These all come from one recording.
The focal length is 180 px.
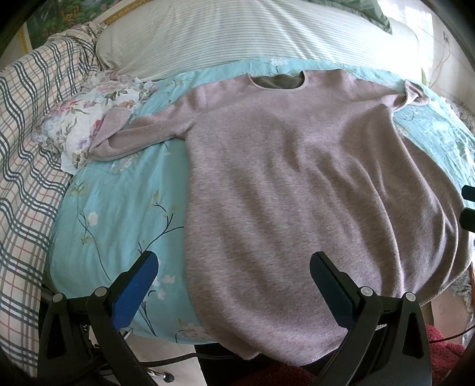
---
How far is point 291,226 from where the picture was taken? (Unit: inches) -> It's roughly 7.6 inches from the lens.
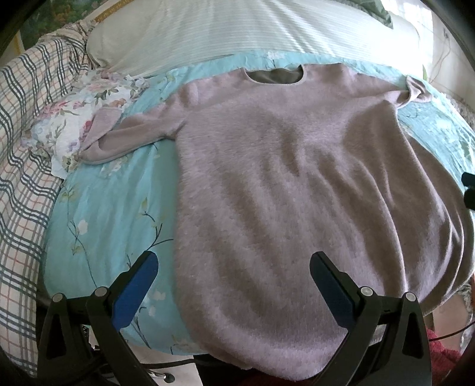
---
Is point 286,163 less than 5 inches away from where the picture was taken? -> nope
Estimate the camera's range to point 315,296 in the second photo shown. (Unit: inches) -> About 5.7 inches.
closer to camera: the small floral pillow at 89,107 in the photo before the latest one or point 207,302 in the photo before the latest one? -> Point 207,302 in the photo before the latest one.
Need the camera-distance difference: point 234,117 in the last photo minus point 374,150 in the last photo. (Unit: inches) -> Point 234,117 in the last photo is farther by 3.6 inches.
